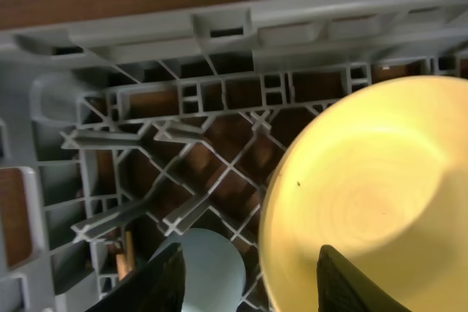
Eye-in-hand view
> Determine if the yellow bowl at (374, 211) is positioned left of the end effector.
no
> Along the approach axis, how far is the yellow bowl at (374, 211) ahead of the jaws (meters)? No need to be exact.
0.05 m
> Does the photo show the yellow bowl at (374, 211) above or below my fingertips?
above
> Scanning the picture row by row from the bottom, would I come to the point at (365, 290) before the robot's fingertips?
yes
